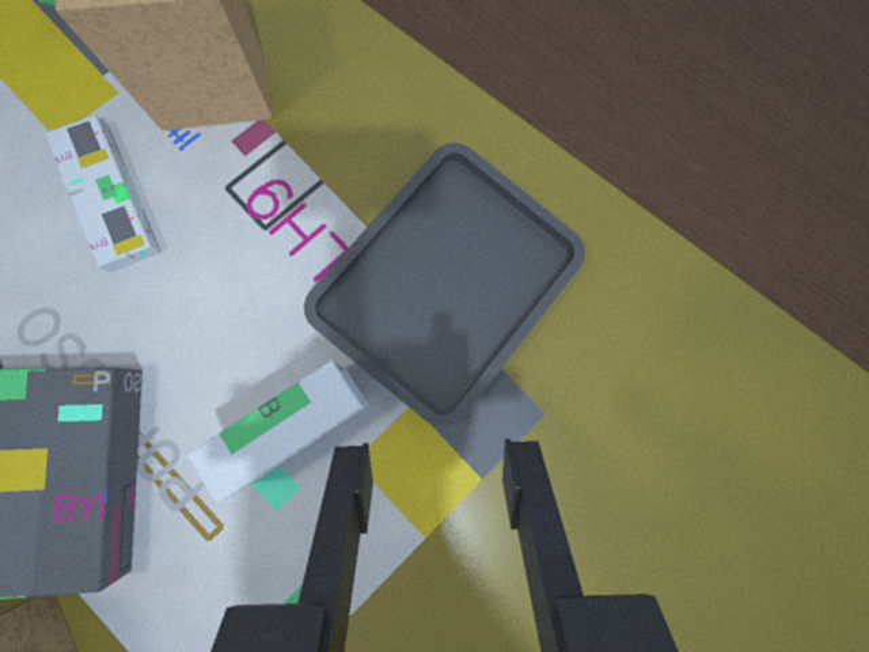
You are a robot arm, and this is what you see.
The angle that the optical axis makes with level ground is 80°.
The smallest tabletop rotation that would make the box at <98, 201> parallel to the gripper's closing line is 66°.
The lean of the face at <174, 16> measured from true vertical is 0°.
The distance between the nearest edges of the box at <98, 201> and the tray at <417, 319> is 88 mm.
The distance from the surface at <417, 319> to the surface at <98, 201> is 184 mm.
